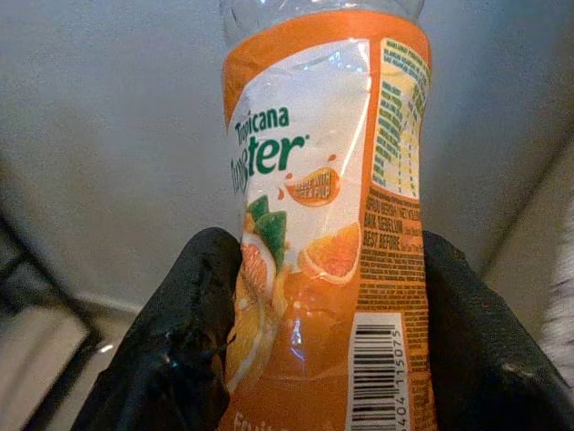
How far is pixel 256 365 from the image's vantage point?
0.066 m

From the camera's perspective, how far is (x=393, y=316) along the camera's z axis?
69 millimetres

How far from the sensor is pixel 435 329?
0.074 metres

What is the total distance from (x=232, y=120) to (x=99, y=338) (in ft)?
3.105

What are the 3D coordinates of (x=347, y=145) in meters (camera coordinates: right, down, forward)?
(0.012, -0.013, 0.071)

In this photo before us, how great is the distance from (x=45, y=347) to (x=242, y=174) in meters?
0.985

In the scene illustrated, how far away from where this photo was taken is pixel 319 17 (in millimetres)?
74

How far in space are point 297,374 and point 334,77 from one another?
0.182 feet

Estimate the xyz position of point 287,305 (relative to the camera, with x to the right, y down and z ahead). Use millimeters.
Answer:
(0, 16, 65)

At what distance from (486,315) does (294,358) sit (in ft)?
0.114

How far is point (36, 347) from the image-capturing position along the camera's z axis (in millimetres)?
843

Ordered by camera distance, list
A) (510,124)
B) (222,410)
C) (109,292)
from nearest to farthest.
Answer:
(222,410) → (510,124) → (109,292)

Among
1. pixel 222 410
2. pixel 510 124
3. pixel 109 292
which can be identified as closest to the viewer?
pixel 222 410

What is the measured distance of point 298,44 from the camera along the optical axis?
75 mm

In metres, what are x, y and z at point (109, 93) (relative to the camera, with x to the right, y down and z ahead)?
(-0.219, -0.150, 0.453)

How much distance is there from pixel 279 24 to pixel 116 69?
42.0 cm

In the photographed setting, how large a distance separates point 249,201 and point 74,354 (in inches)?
37.34

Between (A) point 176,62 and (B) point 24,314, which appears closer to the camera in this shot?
(A) point 176,62

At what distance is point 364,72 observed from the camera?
7.3 centimetres

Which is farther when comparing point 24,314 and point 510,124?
point 24,314

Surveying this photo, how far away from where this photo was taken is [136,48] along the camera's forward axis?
399 mm

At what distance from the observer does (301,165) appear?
7.1cm

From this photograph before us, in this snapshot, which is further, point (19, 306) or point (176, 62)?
point (19, 306)
